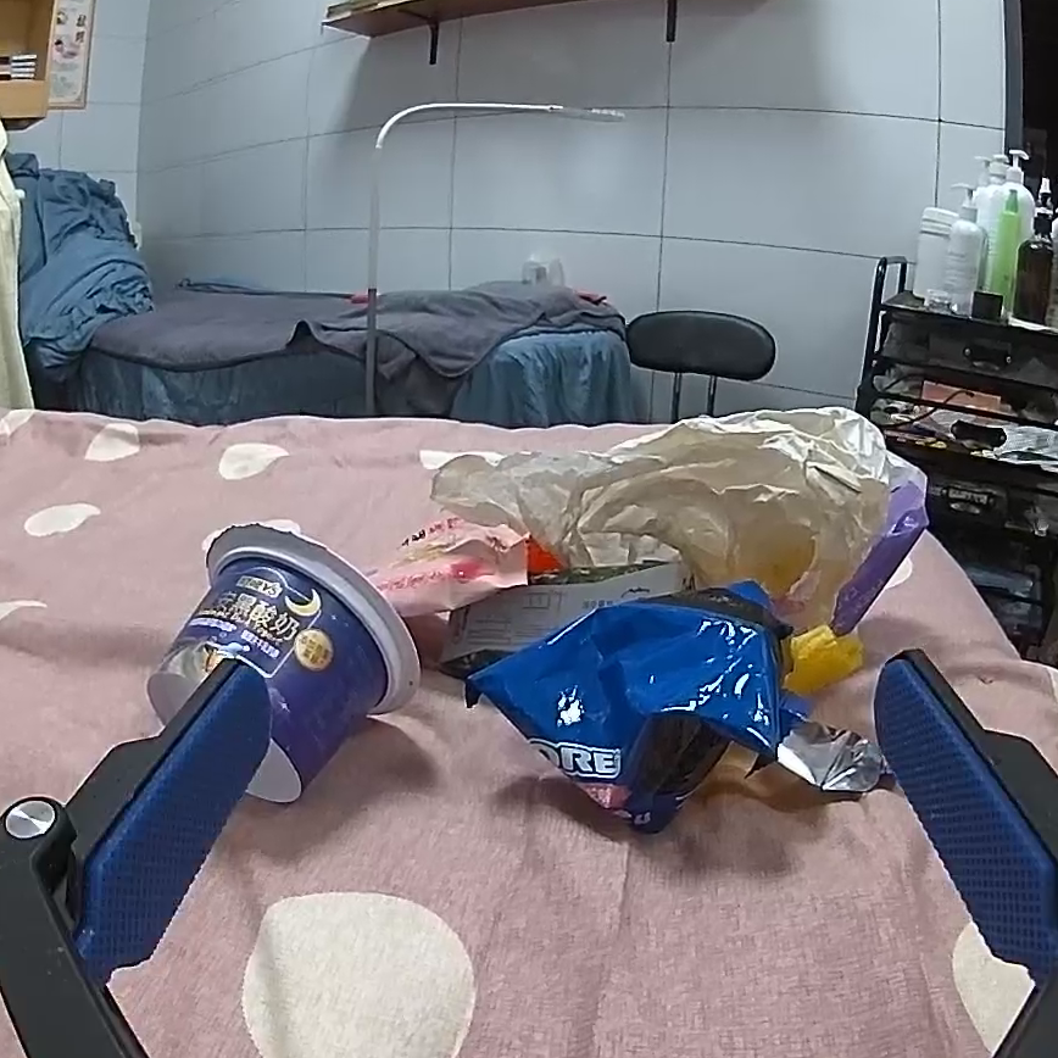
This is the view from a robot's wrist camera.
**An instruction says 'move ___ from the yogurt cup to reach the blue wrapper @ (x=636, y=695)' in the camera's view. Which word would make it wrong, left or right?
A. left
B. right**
A

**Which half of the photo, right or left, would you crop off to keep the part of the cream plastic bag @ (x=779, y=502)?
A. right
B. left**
B

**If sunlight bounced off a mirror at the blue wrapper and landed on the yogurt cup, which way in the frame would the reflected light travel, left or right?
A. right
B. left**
B

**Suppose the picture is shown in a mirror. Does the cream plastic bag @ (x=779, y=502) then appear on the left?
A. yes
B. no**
A

